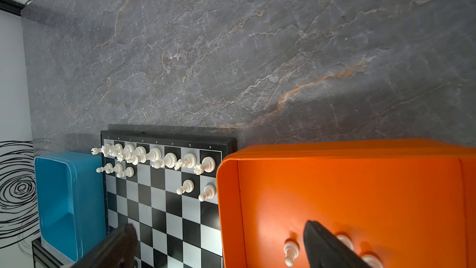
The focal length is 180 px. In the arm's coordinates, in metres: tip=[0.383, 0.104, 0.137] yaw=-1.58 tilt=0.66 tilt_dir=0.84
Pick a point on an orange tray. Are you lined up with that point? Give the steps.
Orange tray: at (391, 192)
Going straight down, the gripper lands at: (270, 172)
Error right in the picture ~ 0.103 m
Error up in the picture ~ -0.003 m
Picture right, in the arm's axes = (cos(yaw), sin(yaw)) = (cos(-1.58), sin(-1.58)) = (-0.009, -1.000)
Picture up, in the arm's axes = (-sin(yaw), cos(yaw)) = (1.000, -0.009)
Move = error right * picture right + error up * picture up = 0.103 * (-0.009, -1.000) + (-0.003) * (1.000, -0.009) = (-0.004, -0.103) m
Goal = tip + move = (0.383, 0.104) + (-0.004, -0.103) = (0.379, 0.001) m
Distance to move = sqrt((-0.004)**2 + (-0.103)**2) = 0.103 m
Lined up (within 0.02 m)? 0.103 >= 0.02, so no
